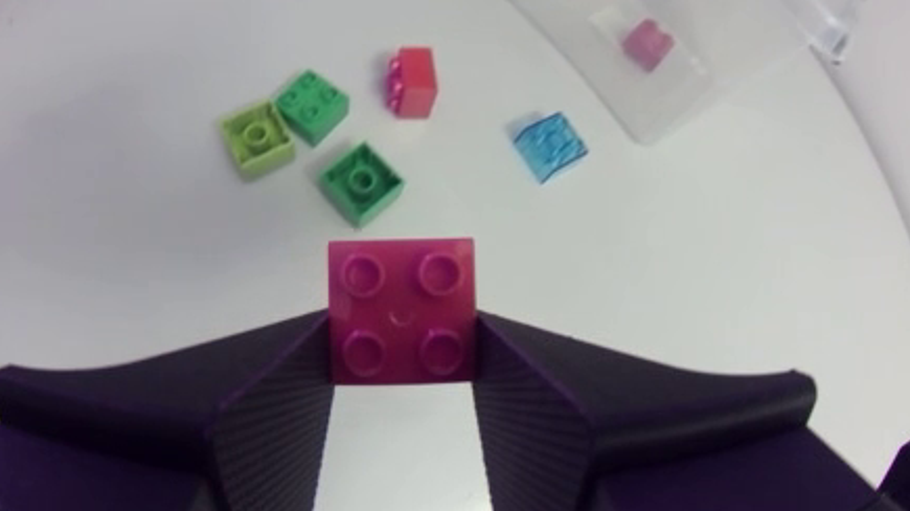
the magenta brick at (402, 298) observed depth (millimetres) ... 100
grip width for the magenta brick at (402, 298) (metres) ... 0.03
